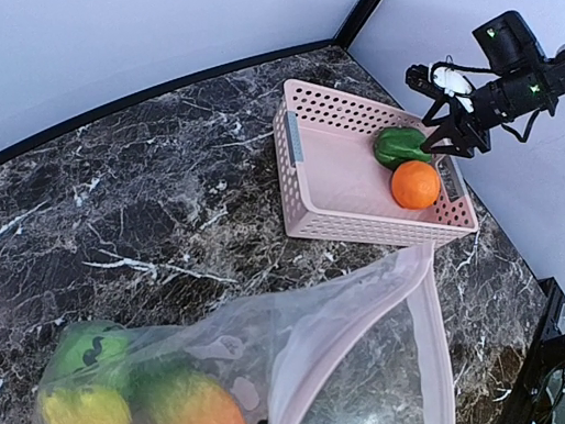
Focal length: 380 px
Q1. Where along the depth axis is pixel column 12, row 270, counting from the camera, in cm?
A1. It's roughly 31.9cm from the lens.

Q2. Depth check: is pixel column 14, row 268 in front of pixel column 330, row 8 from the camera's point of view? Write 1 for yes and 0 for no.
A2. 1

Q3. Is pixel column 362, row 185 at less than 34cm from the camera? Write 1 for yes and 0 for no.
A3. 0

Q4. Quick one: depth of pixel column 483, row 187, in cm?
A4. Looks like 74.0cm.

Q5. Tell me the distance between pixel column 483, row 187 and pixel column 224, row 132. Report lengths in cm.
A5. Somewhere around 56.4cm.

